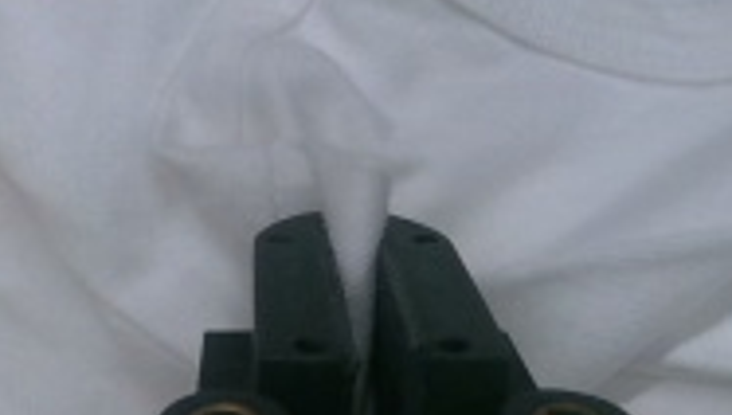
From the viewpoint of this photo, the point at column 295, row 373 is 0.076m away.
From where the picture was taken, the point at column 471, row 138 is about 0.124m away.
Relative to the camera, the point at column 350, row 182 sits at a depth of 0.111m.
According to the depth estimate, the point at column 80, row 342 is 0.106m from the camera.
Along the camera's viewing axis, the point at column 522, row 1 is 0.139m out.
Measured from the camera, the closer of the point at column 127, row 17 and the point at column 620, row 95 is the point at column 620, row 95.
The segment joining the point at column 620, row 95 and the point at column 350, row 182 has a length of 0.042m.
